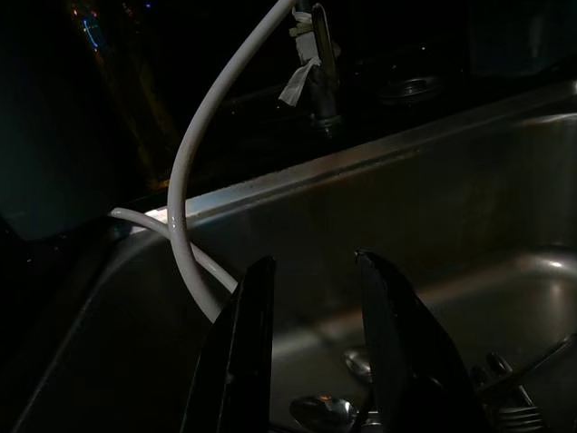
Q1. Which is more close to camera, the surface at [117, 215] or the surface at [330, 344]?
A1. The surface at [117, 215]

Q2. is the surface at [136, 250] further away than 160mm from cam
A2. Yes

Q3. Estimate the distance that separates the surface at [136, 250] and the surface at [124, 262].
A3. 17mm

Q4. Tell me the distance between the surface at [330, 344] and the surface at [109, 191].
A4. 307mm

Q5. How far is the surface at [532, 16] to the surface at [572, 337]?
A5. 337mm

Q6. What's the distance to the surface at [572, 337] from the camera position?
A6. 383mm

Q7. For this image, determine the depth of the surface at [109, 191].
A7. 382mm

Q8. Need depth of the surface at [124, 262] from the camera.
A8. 352mm

